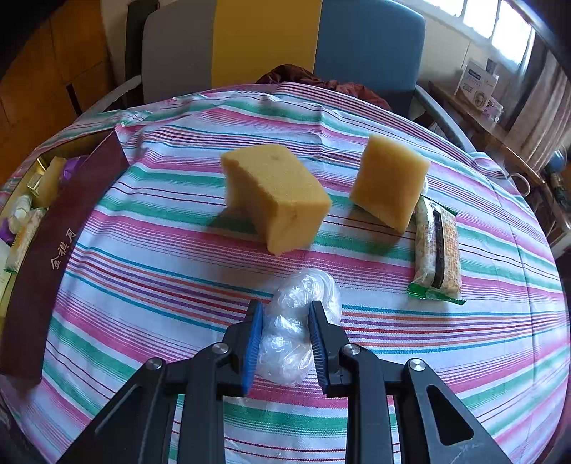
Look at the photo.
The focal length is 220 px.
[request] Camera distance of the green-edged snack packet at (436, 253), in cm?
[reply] Around 14.4 cm
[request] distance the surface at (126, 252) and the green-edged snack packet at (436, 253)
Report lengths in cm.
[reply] Around 25.5 cm
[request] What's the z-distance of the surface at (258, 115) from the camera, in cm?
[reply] Around 24.7 cm
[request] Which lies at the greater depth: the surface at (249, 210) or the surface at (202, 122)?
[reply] The surface at (202, 122)
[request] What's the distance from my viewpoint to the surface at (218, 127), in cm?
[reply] Around 23.6 cm
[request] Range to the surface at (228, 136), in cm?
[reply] Around 23.1 cm
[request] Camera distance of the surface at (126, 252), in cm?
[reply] Around 15.1 cm
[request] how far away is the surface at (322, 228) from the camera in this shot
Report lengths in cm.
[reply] Around 17.6 cm
